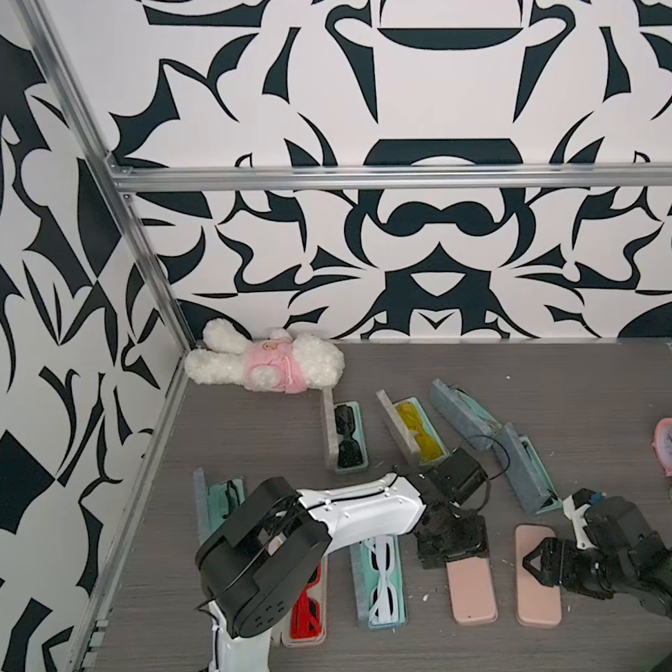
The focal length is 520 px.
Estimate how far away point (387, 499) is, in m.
0.607
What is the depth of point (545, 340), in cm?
126.1
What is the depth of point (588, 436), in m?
1.041
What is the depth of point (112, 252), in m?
0.988
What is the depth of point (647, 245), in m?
1.081
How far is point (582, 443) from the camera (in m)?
1.039
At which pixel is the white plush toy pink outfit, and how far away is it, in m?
(292, 365), 1.069 m
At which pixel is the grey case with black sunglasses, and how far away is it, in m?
(353, 451), 1.055 m
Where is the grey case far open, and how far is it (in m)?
(481, 429), 0.981 m
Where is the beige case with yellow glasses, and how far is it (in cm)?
(416, 435), 104.7 cm
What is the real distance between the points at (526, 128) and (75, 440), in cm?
92.5
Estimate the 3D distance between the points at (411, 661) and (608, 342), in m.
0.855
